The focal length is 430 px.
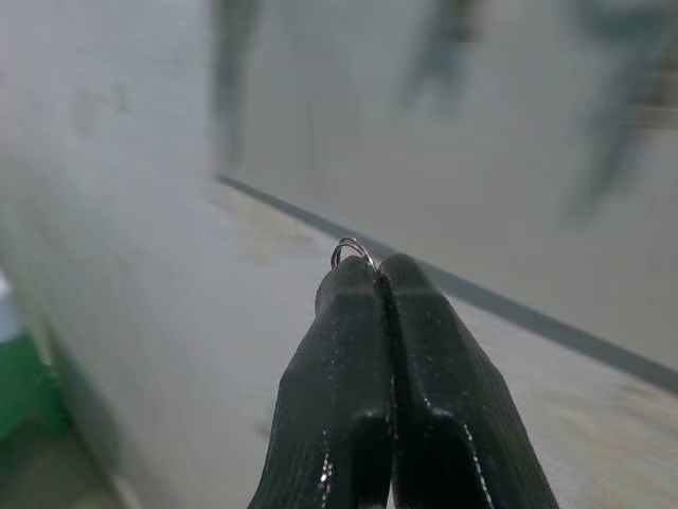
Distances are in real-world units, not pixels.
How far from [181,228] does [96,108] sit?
0.171 meters

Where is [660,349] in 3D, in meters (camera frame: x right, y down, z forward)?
(0.104, 0.032, 0.138)

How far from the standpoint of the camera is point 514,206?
15.6 centimetres

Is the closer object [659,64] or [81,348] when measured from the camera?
[659,64]

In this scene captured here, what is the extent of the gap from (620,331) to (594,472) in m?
0.064

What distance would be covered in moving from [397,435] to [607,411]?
0.136m

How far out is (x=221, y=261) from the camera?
334 mm

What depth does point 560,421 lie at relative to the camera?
0.563ft

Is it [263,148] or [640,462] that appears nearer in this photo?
[640,462]

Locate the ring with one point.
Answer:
(352, 250)

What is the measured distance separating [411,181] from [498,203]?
0.039 meters

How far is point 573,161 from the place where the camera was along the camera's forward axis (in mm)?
139

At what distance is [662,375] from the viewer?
0.141m

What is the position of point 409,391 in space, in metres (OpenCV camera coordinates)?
(0.010, 0.020, 0.060)

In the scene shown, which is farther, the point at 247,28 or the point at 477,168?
the point at 247,28

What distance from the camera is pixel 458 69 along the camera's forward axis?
0.156 meters

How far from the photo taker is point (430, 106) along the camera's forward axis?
0.551ft

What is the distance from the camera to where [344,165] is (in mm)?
210
